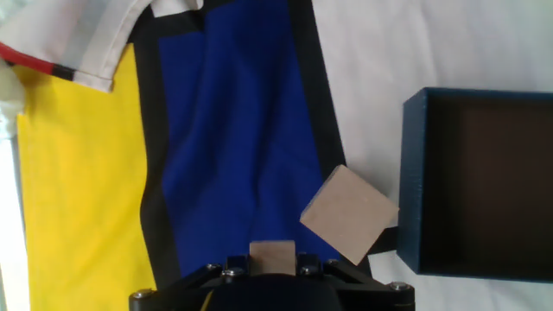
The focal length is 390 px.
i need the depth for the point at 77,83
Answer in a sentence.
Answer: Seen from the camera, the point at 77,83 lies at a depth of 40.8 cm.
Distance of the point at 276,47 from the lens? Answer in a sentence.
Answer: From where the picture was taken, the point at 276,47 is about 39.0 cm away.
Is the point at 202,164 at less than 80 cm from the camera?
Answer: yes
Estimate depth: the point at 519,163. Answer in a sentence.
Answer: The estimated depth of the point at 519,163 from the camera is 36.8 cm.
